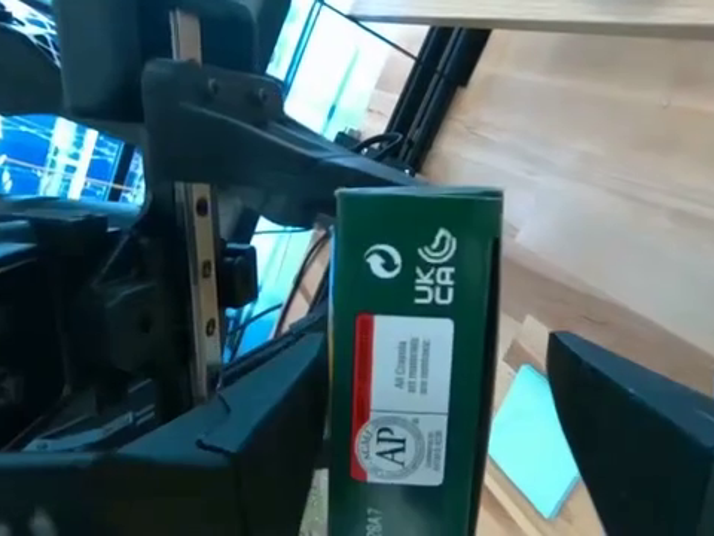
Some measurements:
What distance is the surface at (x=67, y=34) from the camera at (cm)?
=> 13.6
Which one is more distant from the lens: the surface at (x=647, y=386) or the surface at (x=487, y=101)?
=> surface at (x=487, y=101)
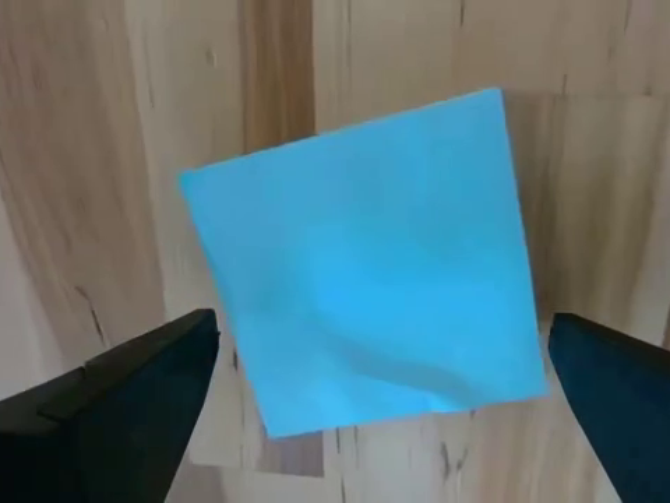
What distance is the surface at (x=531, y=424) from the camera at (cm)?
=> 12.5
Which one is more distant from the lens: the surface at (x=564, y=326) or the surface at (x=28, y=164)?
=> surface at (x=28, y=164)
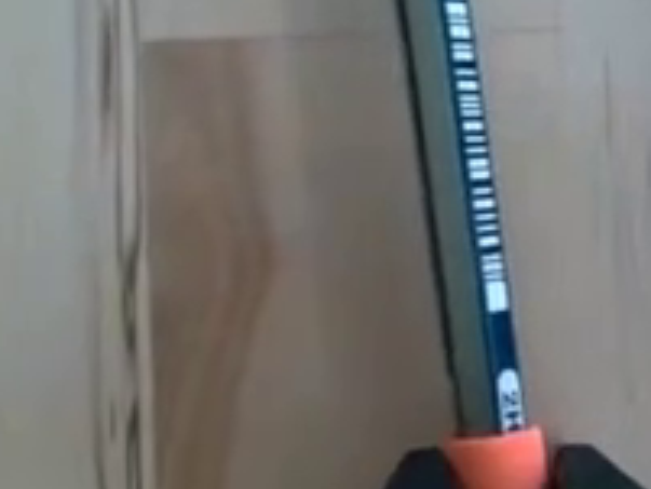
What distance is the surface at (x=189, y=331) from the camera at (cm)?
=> 10.8
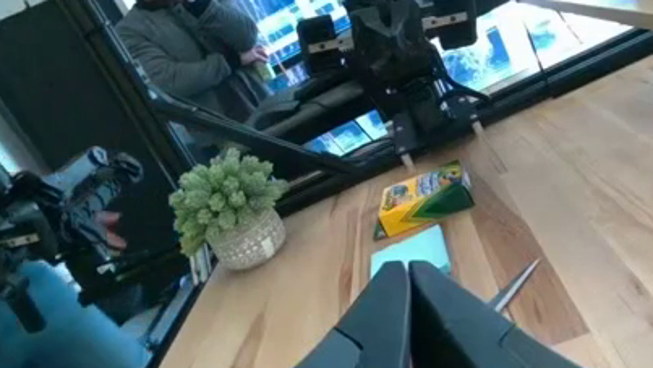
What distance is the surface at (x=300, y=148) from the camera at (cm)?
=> 79.6
